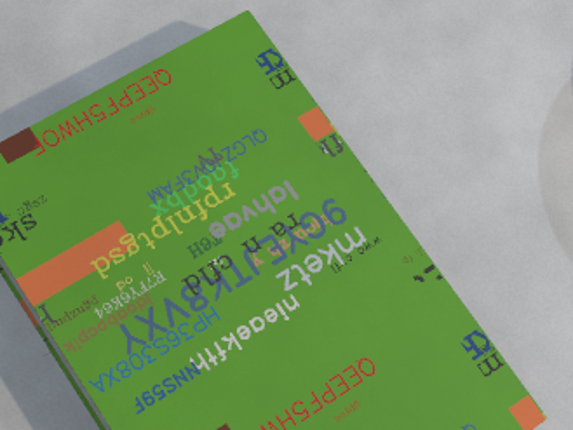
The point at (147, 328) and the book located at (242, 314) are 3.1 cm apart.
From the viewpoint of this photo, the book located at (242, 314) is 45.0 cm away.
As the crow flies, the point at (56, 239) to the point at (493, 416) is 15.2 cm.
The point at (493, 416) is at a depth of 44.9 cm.
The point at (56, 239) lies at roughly 45.1 cm from the camera.
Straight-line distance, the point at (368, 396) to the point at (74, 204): 11.4 cm.
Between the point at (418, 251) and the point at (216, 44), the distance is 10.1 cm.
